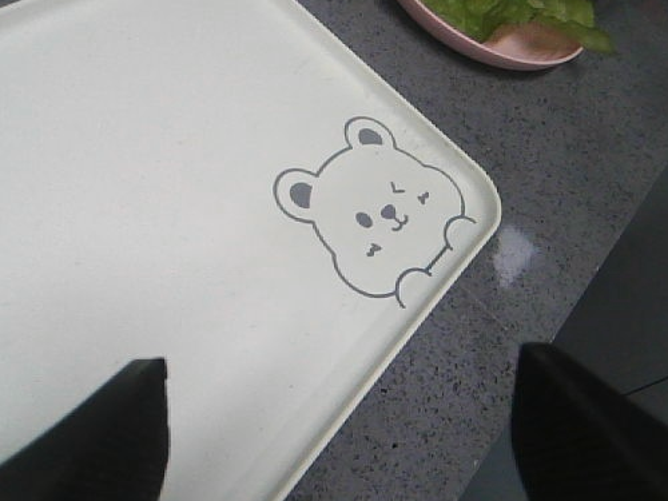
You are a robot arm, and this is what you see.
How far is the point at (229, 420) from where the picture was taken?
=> roughly 28.5 cm
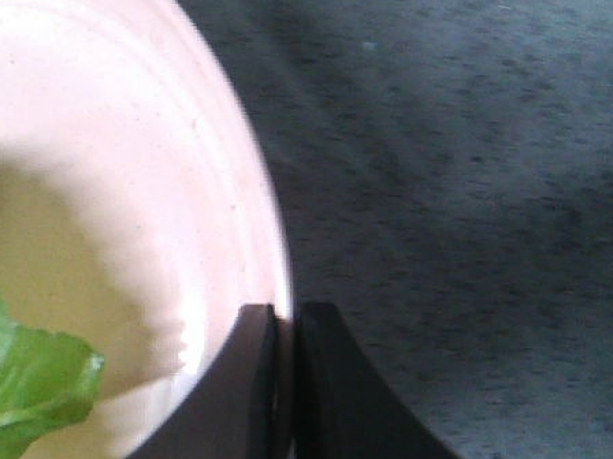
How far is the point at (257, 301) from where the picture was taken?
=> roughly 14.3 cm
